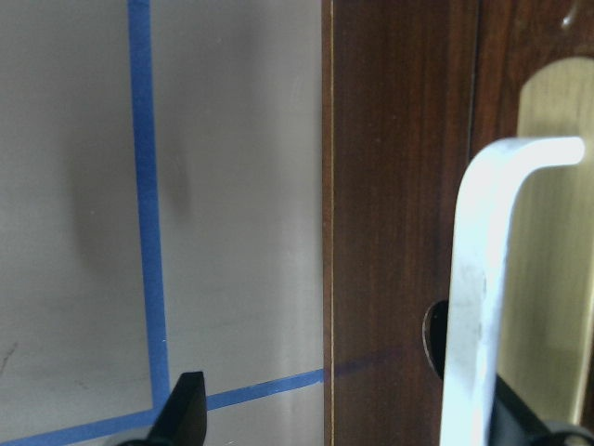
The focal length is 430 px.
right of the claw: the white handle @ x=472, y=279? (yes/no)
Yes.
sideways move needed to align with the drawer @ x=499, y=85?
Right by 5.6 cm.
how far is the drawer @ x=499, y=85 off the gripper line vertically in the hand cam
Up by 10.6 cm.
